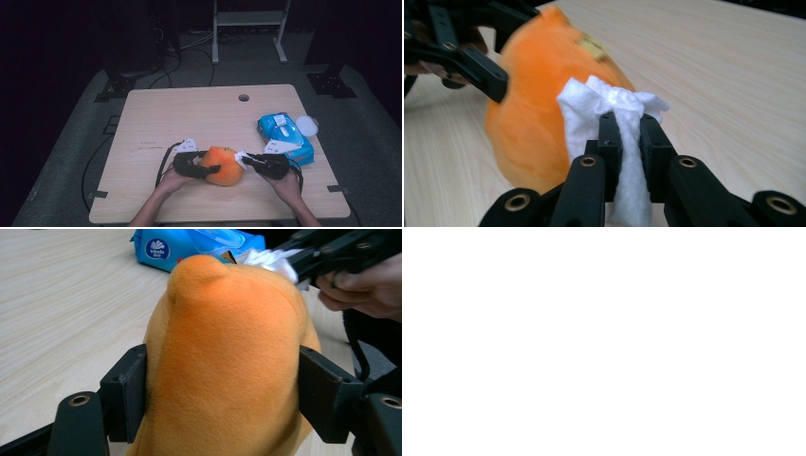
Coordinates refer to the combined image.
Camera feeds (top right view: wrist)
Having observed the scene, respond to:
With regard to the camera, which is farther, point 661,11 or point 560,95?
point 661,11

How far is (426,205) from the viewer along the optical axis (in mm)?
184

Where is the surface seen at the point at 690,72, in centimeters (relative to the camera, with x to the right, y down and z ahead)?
(11.8, -5.5, 28.1)

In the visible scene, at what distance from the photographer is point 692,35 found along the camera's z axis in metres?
0.351

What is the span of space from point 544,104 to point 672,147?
0.076 metres

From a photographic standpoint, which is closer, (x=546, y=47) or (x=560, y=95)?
(x=560, y=95)

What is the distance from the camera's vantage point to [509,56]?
125 millimetres

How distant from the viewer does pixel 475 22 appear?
0.595 feet

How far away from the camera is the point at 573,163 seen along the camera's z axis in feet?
0.224

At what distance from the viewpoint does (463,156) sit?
0.716ft

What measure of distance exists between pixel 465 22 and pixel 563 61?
4.80 inches

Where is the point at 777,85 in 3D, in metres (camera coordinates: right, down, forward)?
(0.212, -0.034, 0.250)

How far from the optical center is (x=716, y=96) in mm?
246

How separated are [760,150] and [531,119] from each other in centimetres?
20.5

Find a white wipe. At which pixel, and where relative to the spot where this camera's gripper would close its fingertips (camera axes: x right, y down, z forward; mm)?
(613, 107), offset (-5, -10, -9)

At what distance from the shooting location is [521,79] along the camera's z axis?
0.128 m

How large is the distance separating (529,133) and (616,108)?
0.167 ft

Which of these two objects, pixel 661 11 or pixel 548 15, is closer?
pixel 548 15
